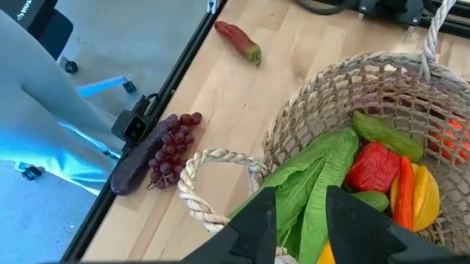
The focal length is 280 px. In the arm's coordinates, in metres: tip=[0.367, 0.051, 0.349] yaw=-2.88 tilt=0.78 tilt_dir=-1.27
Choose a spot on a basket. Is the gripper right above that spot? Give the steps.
Basket: pixel (405, 90)
Where the gripper would land: (292, 243)
Offset right in the picture ≈ 0.155 m
Offset up in the picture ≈ 0.197 m
Picture right, in the arm's axes = (cos(yaw), sin(yaw)) = (cos(-2.88), sin(-2.88)) = (-0.966, -0.259)
Picture up, in the arm's axes = (-sin(yaw), cos(yaw)) = (0.259, -0.966)
Move = offset right * picture right + offset up * picture up = 0.155 * (-0.966, -0.259) + 0.197 * (0.259, -0.966) = (-0.099, -0.230) m
Goal = tip + move = (0.367, 0.051) + (-0.099, -0.230) = (0.268, -0.179) m
Length of the move = sqrt((-0.099)^2 + (-0.230)^2) = 0.250 m
Lined up (within 0.02 m)? 0.250 >= 0.02, so no
